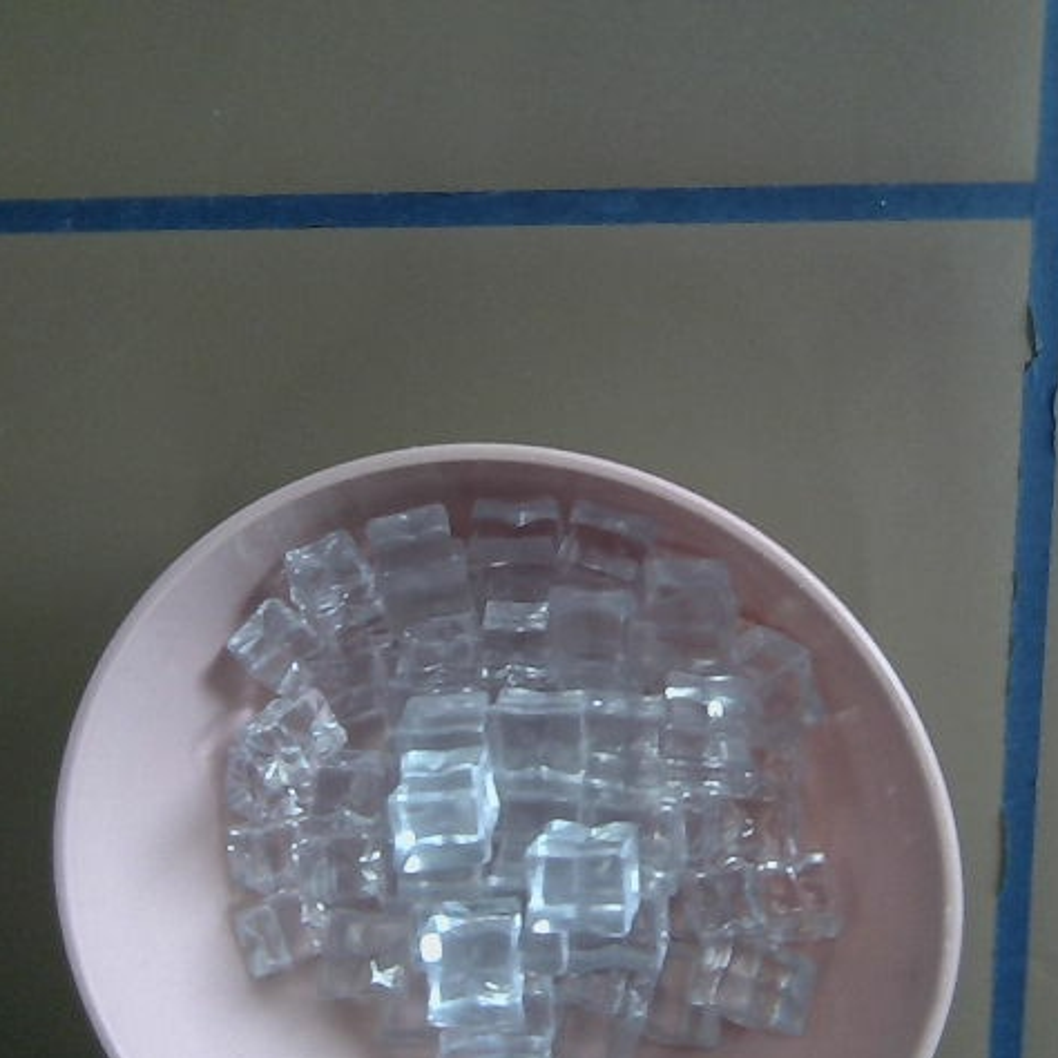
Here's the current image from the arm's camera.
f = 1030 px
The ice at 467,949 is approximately 0.025 m in width.
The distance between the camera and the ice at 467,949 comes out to 0.271 m.
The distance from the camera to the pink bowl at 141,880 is 0.261 m.
